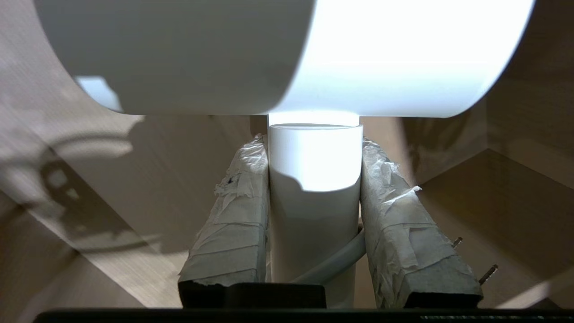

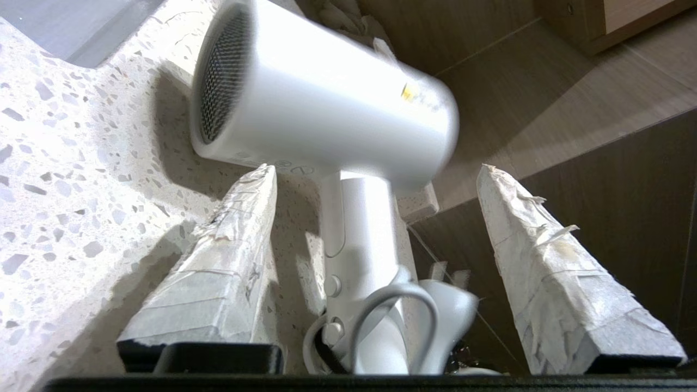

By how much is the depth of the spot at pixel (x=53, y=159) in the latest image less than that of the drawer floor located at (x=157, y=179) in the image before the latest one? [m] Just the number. 0.124
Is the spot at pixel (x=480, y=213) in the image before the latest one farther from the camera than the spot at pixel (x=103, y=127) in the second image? Yes
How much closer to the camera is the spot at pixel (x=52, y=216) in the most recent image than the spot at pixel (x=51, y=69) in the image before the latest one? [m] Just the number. 0.082
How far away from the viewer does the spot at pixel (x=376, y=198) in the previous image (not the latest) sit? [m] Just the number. 0.098
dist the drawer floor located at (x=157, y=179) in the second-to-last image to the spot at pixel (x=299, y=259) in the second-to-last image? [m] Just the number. 0.154
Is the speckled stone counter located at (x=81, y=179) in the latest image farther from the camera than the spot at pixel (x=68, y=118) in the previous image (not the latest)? No
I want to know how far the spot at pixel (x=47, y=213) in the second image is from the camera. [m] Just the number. 0.092
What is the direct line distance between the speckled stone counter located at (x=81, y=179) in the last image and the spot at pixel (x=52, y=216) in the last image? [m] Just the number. 0.015
